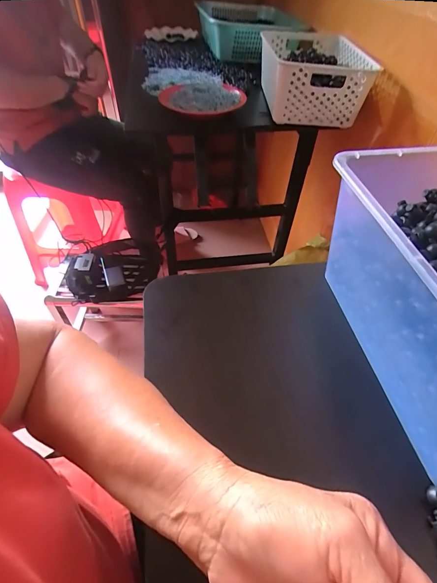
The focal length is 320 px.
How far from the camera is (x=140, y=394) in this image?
25.0cm

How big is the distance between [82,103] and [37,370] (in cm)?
103.0

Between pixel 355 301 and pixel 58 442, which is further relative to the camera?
pixel 355 301

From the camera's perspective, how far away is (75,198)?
110.5cm

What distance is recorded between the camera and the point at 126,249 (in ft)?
3.420

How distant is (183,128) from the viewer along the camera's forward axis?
0.736 meters

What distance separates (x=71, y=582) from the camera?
0.632ft

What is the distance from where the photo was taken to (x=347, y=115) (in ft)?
2.275

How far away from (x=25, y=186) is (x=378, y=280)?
1.223m

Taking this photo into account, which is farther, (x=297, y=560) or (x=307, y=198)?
(x=307, y=198)

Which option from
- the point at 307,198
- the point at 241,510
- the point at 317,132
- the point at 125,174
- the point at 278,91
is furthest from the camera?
the point at 125,174

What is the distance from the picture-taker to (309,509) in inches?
6.20

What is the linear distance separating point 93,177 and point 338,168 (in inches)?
37.43

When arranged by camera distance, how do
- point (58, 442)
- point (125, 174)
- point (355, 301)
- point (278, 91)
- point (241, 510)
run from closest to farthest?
point (241, 510), point (58, 442), point (355, 301), point (278, 91), point (125, 174)

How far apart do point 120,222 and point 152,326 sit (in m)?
1.318

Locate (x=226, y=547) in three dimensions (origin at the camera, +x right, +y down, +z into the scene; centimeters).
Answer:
(0.4, 13.0, 16.3)

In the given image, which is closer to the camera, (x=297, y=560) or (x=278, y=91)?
(x=297, y=560)

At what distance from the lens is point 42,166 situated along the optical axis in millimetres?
1004

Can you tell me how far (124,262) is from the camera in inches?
41.97

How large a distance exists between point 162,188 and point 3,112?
0.492 m

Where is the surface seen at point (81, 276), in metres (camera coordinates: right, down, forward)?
(-0.402, -0.044, 0.933)

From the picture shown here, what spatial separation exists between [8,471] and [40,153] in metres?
1.027

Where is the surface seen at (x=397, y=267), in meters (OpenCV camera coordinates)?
(0.139, -0.019, 0.250)
